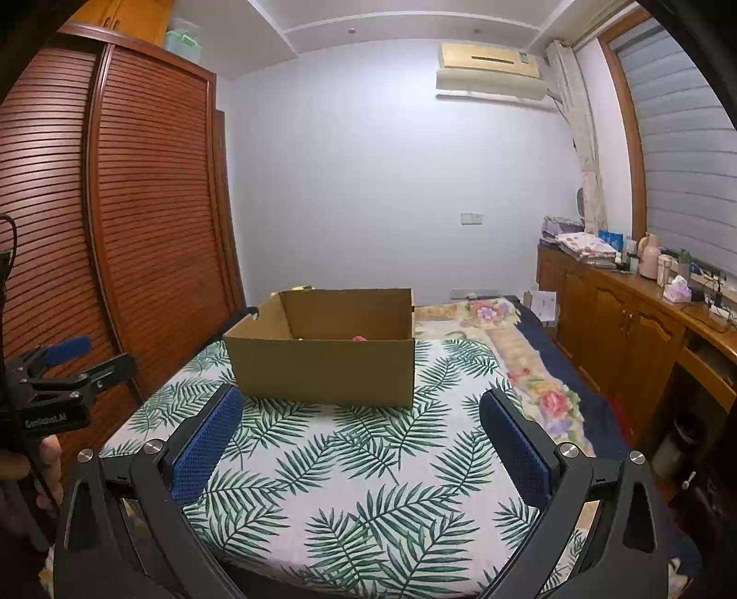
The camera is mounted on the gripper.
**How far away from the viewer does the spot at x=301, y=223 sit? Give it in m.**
It's 2.219 meters away.

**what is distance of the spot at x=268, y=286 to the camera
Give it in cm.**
Maybe 246.3 centimeters.

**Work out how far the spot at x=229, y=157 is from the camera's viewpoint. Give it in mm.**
2076 millimeters.

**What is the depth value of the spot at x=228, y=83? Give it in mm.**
Looks like 1807 millimeters.

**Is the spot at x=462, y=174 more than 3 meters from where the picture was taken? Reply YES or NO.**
NO

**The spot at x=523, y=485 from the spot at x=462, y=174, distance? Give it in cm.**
224.0 centimeters or so.

